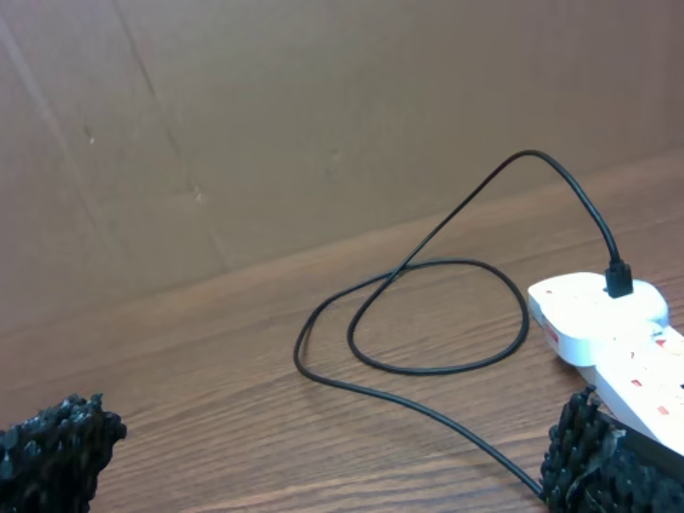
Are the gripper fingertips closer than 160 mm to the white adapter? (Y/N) N.
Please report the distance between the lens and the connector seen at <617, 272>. Roughly 292 mm.
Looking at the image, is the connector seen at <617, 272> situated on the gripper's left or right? Right.
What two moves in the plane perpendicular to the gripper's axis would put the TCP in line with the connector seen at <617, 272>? 179 mm to the right; 61 mm down.
